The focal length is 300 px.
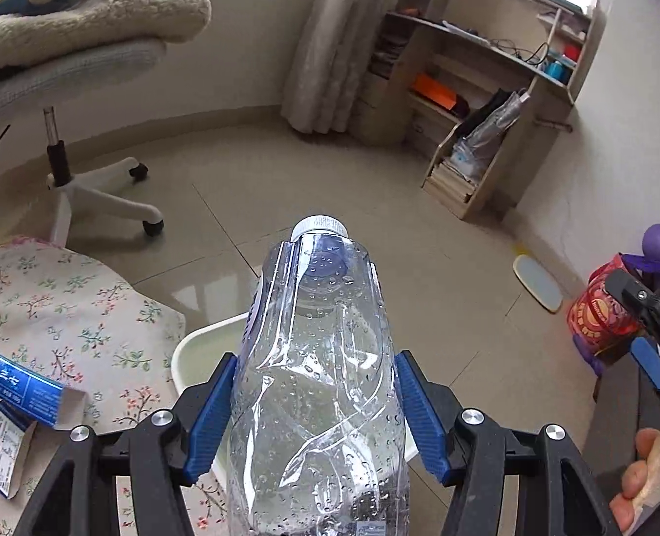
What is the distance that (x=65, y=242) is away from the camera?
0.511 metres

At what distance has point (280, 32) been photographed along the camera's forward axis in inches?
40.62

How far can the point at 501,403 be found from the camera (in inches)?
24.08

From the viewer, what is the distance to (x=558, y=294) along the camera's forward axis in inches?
39.71

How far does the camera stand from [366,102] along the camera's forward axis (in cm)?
128.3

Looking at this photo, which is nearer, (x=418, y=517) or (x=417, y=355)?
(x=418, y=517)

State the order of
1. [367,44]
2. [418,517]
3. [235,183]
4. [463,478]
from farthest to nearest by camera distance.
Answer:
[367,44], [235,183], [418,517], [463,478]

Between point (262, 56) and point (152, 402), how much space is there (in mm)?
1381

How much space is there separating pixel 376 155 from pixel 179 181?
895mm

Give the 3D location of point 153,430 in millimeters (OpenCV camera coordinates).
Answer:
(-48, 44, 63)

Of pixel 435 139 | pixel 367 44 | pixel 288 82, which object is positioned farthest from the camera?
pixel 435 139

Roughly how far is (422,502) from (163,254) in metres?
0.803

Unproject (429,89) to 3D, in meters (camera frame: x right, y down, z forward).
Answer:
(0.485, -0.869, 1.217)

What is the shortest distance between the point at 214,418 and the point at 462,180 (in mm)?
1242

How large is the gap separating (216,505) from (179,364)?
142 millimetres

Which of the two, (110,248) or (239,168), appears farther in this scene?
(239,168)

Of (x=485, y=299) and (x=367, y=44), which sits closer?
(x=485, y=299)

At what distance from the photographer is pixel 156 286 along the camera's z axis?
23.54 inches

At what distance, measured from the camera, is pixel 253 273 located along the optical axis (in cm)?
70.1

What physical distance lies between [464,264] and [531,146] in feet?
2.326

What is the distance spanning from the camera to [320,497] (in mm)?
67

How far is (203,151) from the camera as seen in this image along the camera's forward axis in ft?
3.396

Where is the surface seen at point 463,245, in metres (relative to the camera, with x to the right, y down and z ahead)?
(0.492, -0.086, 1.030)
